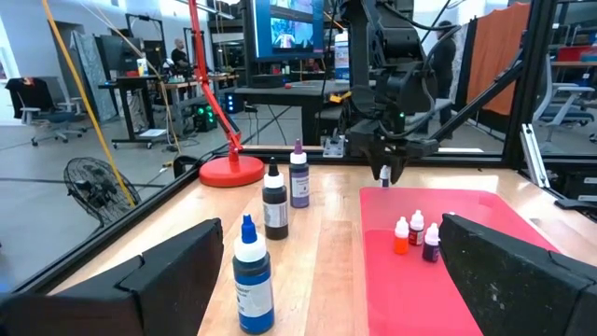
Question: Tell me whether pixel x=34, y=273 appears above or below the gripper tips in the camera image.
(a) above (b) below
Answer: (b)

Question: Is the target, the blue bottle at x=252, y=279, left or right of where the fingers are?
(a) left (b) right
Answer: (a)

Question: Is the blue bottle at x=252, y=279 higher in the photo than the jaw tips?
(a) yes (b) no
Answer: (b)

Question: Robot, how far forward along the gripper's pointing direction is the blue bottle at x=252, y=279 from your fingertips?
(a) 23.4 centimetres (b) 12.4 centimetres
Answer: (b)

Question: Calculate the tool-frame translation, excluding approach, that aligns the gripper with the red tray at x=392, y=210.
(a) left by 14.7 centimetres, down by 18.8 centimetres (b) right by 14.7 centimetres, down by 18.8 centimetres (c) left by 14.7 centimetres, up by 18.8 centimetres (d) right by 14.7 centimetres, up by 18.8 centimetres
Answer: (b)

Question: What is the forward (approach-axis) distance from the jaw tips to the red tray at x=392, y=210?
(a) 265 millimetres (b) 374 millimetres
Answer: (b)

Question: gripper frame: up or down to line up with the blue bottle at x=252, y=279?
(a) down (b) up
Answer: (a)

